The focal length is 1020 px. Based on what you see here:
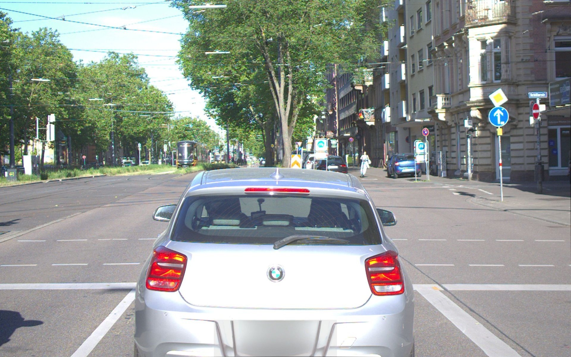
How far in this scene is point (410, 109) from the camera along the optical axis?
77.1 m

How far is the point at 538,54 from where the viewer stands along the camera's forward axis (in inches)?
1954

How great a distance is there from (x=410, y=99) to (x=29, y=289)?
2743 inches

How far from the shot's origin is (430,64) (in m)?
71.0

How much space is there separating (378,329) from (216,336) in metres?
1.06

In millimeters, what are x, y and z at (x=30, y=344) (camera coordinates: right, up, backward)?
(-2019, -1345, -8134)

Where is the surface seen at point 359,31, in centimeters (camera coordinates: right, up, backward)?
(477, 888, -6380)

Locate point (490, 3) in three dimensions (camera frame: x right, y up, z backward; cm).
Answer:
(1039, 855, -5107)

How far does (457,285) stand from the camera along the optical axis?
1196 cm

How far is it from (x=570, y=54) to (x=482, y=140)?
13.0 metres

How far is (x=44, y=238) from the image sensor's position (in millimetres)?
18084

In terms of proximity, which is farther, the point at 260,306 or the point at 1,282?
the point at 1,282

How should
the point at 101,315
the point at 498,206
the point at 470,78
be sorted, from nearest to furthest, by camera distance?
1. the point at 101,315
2. the point at 498,206
3. the point at 470,78

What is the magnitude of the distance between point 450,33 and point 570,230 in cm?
4231

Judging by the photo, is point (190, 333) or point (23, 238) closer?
point (190, 333)

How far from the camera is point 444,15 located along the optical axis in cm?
6346

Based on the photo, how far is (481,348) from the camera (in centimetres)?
817

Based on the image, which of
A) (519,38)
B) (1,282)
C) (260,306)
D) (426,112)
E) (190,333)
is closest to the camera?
(190,333)

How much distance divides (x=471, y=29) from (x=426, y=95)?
749 inches

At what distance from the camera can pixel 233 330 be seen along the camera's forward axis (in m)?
5.79

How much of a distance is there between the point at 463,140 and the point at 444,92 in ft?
22.1

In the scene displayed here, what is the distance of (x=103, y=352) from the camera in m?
7.87

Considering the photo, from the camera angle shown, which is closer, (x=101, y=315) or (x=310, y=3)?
(x=101, y=315)
